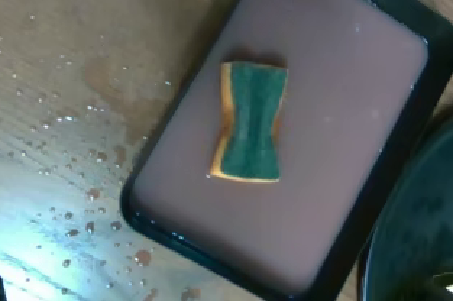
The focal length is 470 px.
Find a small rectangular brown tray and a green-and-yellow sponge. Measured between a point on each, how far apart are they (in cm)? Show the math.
Small rectangular brown tray: at (319, 90), depth ≈ 40.3 cm
Green-and-yellow sponge: at (248, 122), depth ≈ 36.8 cm
Offset across the image ≈ 7.0 cm
Depth offset = 40.3 - 36.8 = 3.5 cm
Distance = sqrt(offset across the image^2 + depth offset^2) = sqrt(7.0^2 + 3.5^2) = 7.8 cm
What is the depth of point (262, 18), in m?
0.395
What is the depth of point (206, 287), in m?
0.387
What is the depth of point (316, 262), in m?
0.401
